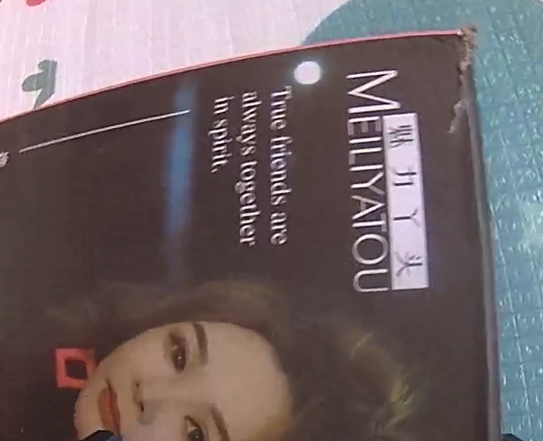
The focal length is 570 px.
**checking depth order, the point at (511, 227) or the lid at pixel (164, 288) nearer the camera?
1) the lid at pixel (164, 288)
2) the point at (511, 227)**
1

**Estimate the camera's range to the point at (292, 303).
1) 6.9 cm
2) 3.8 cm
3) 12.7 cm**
3

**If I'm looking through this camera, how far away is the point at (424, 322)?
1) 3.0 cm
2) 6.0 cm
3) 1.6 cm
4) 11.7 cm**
4

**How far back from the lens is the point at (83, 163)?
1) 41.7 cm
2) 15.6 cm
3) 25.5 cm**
2

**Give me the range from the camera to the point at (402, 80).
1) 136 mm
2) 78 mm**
1

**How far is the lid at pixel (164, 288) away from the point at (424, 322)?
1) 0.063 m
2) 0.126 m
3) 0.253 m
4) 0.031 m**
1

